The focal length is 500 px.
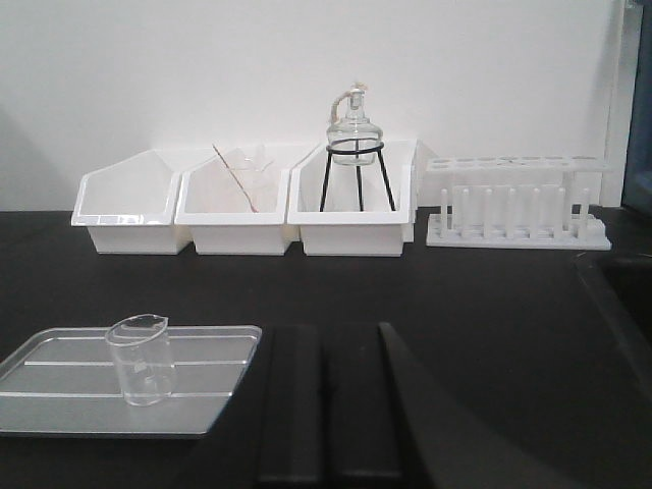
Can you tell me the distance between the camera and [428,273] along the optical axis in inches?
23.31

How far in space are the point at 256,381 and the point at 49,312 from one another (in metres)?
0.582

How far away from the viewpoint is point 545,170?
622mm

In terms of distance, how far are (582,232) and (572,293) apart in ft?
0.468

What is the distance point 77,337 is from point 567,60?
27.95 inches

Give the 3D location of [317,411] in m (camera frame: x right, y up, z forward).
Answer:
(-0.001, -0.030, 0.083)

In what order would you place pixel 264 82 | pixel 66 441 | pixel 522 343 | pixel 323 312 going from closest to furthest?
pixel 66 441 → pixel 522 343 → pixel 323 312 → pixel 264 82

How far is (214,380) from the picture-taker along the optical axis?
0.422 meters

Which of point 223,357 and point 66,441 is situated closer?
point 66,441

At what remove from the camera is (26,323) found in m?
0.561

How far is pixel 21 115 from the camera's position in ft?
3.044

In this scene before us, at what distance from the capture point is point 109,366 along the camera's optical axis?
457mm

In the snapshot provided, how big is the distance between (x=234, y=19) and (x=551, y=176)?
0.520 meters

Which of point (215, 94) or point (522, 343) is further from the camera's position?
point (215, 94)

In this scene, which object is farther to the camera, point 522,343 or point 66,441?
point 522,343

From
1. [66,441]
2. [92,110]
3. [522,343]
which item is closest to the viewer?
[66,441]

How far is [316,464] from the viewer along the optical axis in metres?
0.071

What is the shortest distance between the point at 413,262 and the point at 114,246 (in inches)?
16.70

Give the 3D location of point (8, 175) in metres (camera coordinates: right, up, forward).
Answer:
(-0.613, 0.103, 0.983)

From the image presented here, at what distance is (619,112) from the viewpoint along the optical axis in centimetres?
71.0

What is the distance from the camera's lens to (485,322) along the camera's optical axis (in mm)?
485

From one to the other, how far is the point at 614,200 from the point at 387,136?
1.140 ft

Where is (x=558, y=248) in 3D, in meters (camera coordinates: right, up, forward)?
(0.286, -0.024, 0.623)
